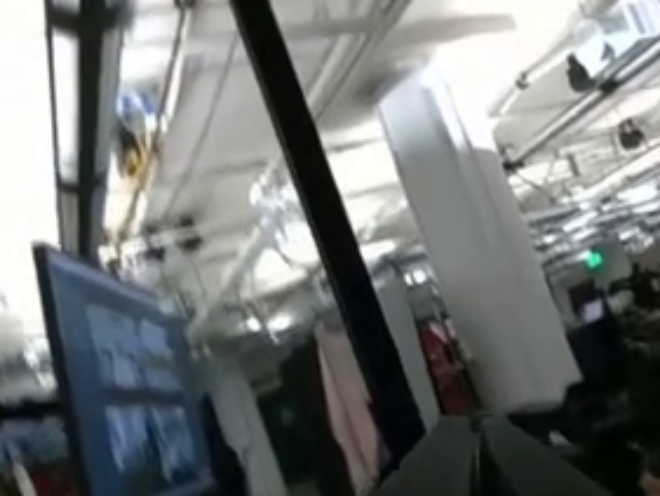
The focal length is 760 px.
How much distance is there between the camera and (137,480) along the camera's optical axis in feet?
3.722

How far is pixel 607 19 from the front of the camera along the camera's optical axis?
410.7 centimetres

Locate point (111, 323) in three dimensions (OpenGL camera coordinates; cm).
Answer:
(-34.9, -12.4, -126.1)

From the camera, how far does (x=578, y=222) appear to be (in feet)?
15.582

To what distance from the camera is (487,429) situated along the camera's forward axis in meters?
0.096

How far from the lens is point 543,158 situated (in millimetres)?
4804

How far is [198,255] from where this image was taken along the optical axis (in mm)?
4638

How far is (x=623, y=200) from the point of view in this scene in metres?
4.718

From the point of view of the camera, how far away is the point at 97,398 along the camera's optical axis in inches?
43.57

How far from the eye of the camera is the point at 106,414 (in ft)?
3.681

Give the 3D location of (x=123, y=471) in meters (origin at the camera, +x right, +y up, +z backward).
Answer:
(-0.295, -0.322, -1.101)

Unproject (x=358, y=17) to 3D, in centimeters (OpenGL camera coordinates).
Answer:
(13.8, 102.9, -353.7)
